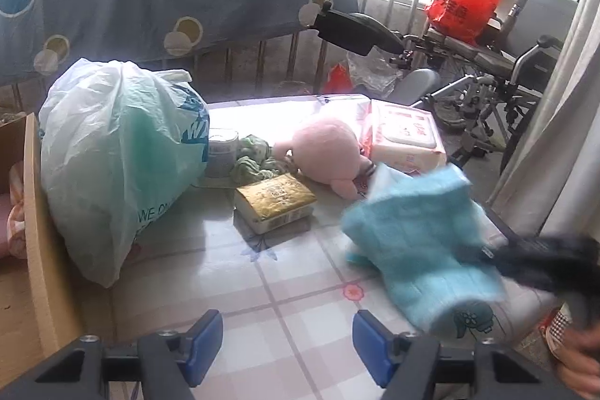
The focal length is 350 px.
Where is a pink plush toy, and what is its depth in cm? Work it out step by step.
Pixel: (325, 147)
Opposite edges: (312, 179), (344, 123)
Size in pixels = √((344 - 312)² + (179 - 123)²) = 64 px
True size ≈ 8.1 cm
Distance from the camera = focal length × true size / size in pixels = 350 × 8.1 / 64 = 44.3 cm
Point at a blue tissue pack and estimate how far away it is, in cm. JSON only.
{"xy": [412, 224], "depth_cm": 31.9}
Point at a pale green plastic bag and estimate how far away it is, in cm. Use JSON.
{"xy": [122, 130], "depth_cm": 24.6}
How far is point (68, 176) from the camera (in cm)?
24.0
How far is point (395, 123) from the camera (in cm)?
48.1
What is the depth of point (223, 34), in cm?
134.0
